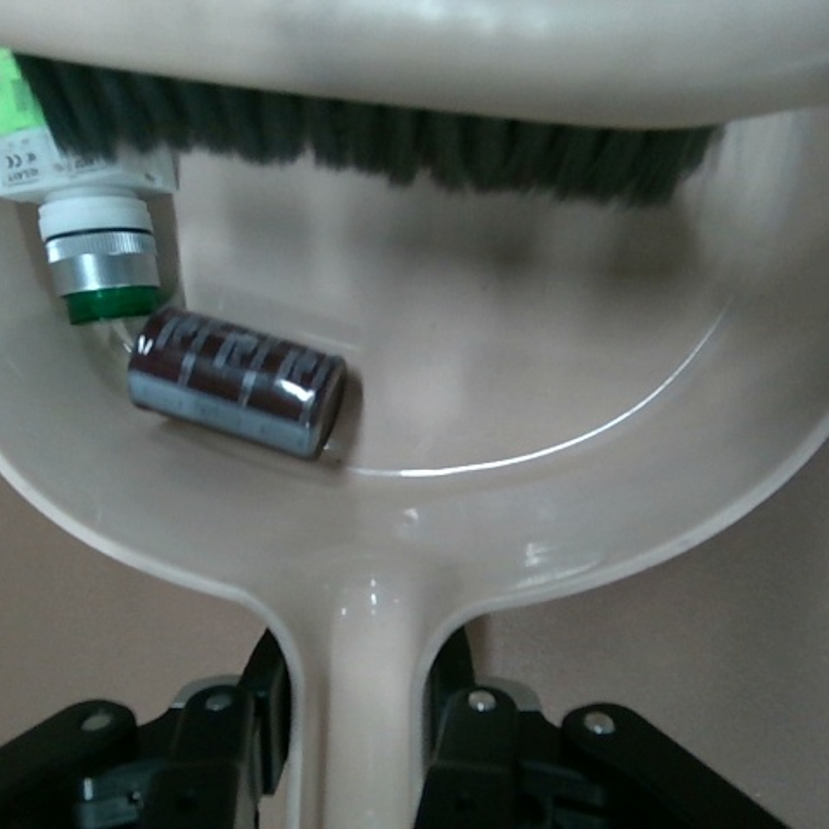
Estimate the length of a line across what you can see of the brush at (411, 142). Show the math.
Real span ≈ 16.1 cm
Edges: (40, 103), (693, 172)
Apparent span = √((693 − 40)² + (172 − 103)²) = 657 px
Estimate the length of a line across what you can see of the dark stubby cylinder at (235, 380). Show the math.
Real span ≈ 2.8 cm
Edges: (220, 430), (251, 329)
Apparent span = √((251 − 220)² + (430 − 329)²) = 106 px
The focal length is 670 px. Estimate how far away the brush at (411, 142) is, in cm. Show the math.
Depth = focal length × real span / apparent span = 670 × 16.1 / 657 = 16.4 cm
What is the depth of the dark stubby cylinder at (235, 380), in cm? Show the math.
Depth = focal length × real span / apparent span = 670 × 2.8 / 106 = 17.7 cm
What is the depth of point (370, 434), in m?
0.188
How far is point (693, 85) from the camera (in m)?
0.131
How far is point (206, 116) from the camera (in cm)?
17.5
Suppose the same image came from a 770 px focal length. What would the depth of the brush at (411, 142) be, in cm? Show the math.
Depth = focal length × real span / apparent span = 770 × 16.1 / 657 = 18.9 cm
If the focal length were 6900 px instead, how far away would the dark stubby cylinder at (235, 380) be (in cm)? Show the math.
Depth = focal length × real span / apparent span = 6900 × 2.8 / 106 = 182.3 cm
